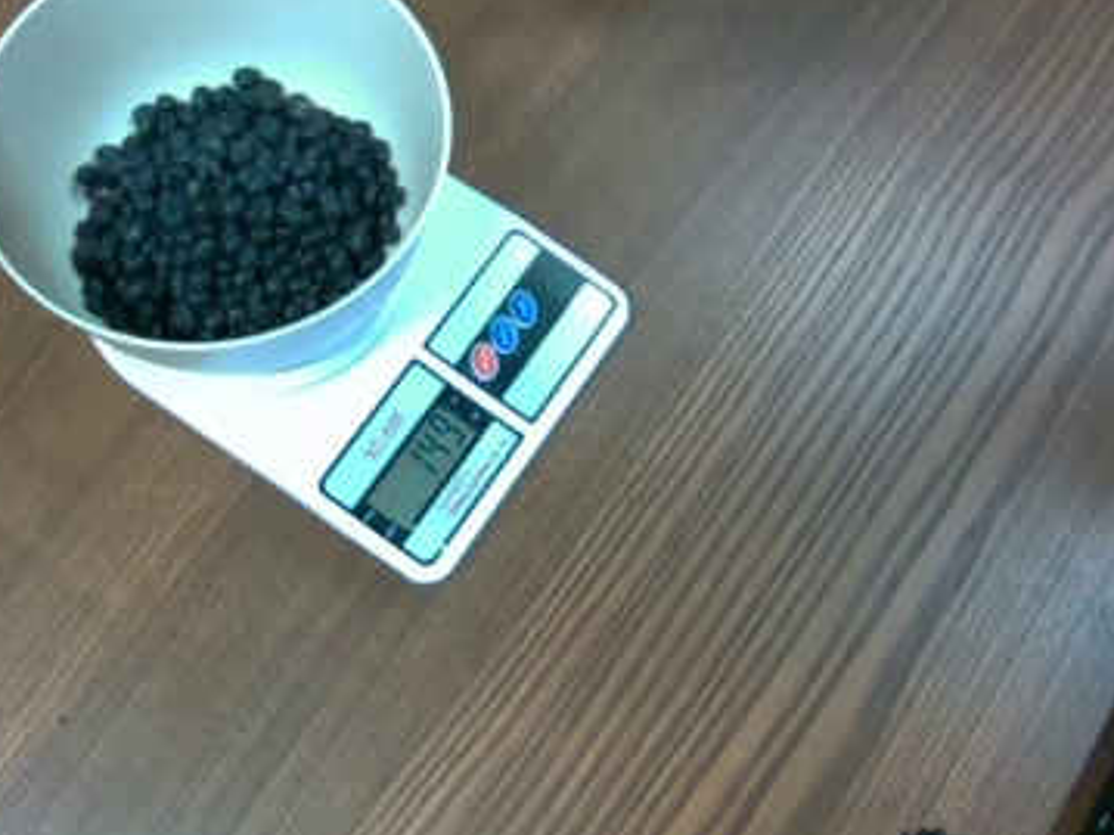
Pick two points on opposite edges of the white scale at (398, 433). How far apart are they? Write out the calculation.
True size ≈ 15.2 cm
Edges: (266, 476), (469, 186)
Size in the image = √((469 − 266)² + (476 − 186)²) = 354 px
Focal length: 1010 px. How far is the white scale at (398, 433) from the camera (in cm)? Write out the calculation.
Distance from the camera = focal length × true size / size in the image = 1010 × 15.2 / 354 = 43.4 cm
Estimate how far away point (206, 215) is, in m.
0.38
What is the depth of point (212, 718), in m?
0.40
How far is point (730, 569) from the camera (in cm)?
41.6
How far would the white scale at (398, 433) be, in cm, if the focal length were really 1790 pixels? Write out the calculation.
Distance from the camera = focal length × true size / size in the image = 1790 × 15.2 / 354 = 76.9 cm
